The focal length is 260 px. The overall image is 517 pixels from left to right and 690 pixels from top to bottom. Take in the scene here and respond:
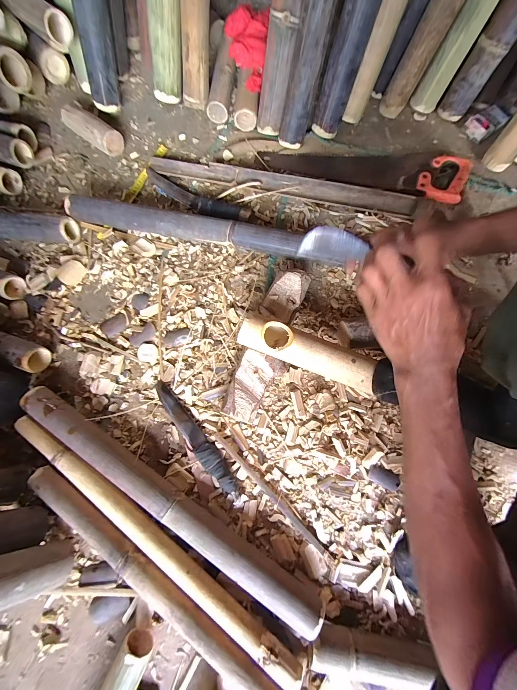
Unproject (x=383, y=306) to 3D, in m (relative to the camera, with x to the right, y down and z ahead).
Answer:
(0.139, -0.043, 0.292)

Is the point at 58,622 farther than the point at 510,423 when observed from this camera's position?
Yes

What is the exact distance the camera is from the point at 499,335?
0.293 metres

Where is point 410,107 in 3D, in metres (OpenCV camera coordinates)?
(0.384, -0.602, 0.667)

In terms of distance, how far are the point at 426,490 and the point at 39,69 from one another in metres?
1.178

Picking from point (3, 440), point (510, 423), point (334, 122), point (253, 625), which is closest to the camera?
point (510, 423)

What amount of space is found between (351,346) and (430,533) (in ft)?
1.075

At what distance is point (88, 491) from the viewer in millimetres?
481

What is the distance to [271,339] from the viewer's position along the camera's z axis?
52.9 cm

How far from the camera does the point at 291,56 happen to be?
1.776 feet

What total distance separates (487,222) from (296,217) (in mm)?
387

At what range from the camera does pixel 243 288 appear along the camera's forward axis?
1.976 ft

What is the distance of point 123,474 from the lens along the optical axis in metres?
0.473

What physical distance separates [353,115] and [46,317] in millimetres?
872

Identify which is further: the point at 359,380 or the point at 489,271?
the point at 489,271

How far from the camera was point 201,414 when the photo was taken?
0.546m

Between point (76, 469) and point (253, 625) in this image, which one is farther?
point (76, 469)

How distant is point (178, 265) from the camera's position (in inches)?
24.15

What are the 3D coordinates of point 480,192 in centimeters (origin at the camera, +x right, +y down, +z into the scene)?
(53.5, -36.6, 63.3)

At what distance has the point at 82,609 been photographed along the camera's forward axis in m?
0.480

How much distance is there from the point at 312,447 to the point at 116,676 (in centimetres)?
47.4

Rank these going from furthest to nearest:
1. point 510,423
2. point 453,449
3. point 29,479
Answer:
point 29,479, point 510,423, point 453,449

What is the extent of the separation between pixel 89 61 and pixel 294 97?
477 mm
